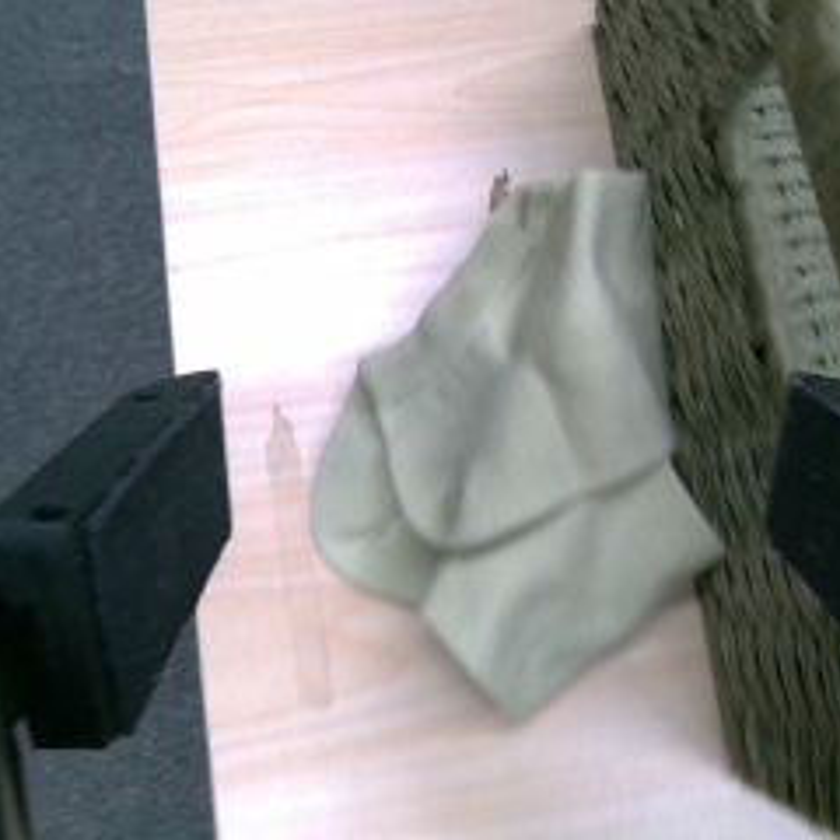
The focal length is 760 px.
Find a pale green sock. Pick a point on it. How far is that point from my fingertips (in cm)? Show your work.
Where the fingertips would meet: at (519, 433), depth: about 11.2 cm
Pale green sock: at (523, 428), depth: about 22.1 cm
Ahead = object depth - fingertip depth = 22.1 - 11.2 = 10.9 cm
Right of the fingertips: about 1.1 cm
Down from the fingertips: about 0.0 cm
Total distance = sqrt(ahead^2 + right^2 + down^2) = sqrt(10.9^2 + 1.1^2 + 0.0^2) = 11.0 cm
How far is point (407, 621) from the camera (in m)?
0.225
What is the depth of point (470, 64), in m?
0.265
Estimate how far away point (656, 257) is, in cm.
23.5
